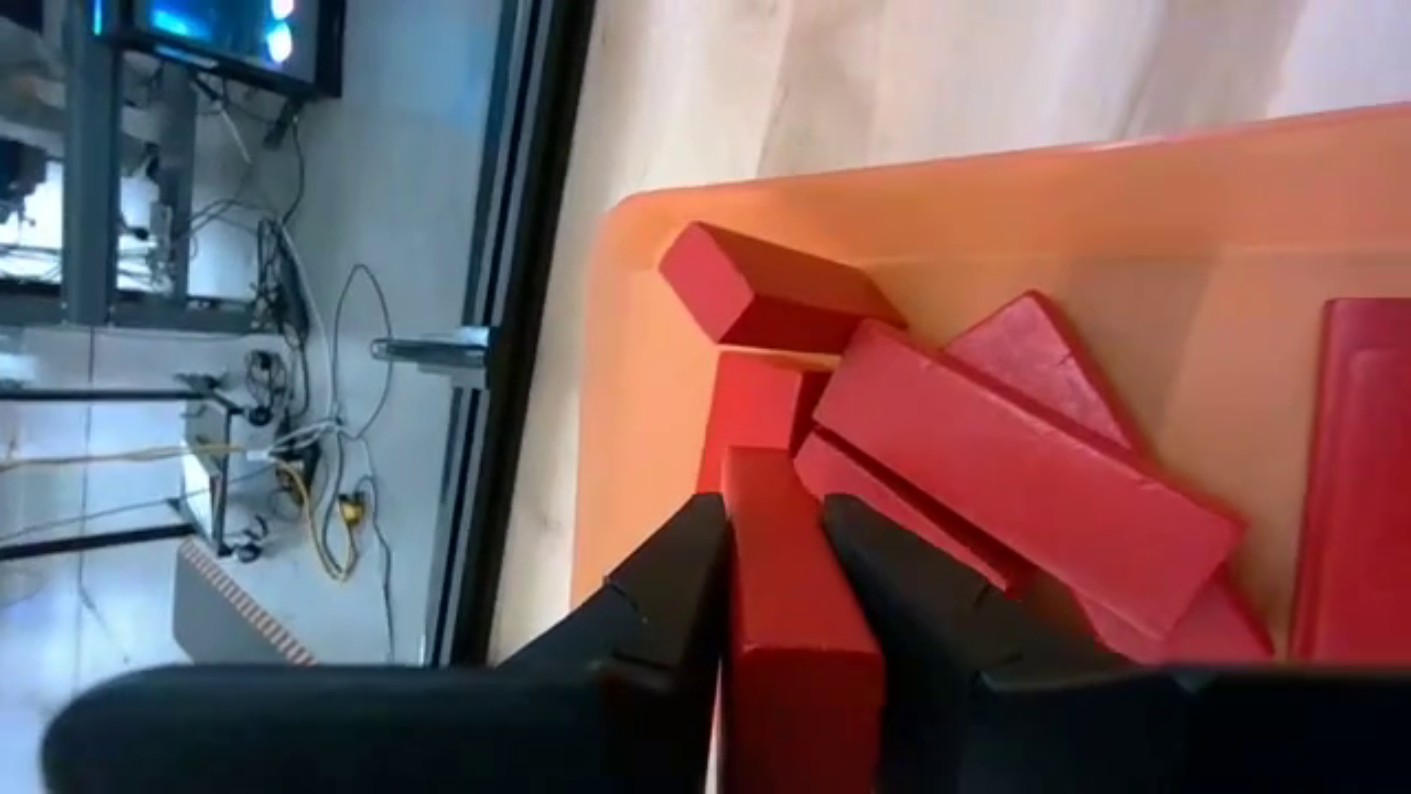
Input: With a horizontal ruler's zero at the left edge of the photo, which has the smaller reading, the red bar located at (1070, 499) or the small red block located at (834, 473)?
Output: the small red block
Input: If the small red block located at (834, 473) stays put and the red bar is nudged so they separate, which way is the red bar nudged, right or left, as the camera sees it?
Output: right
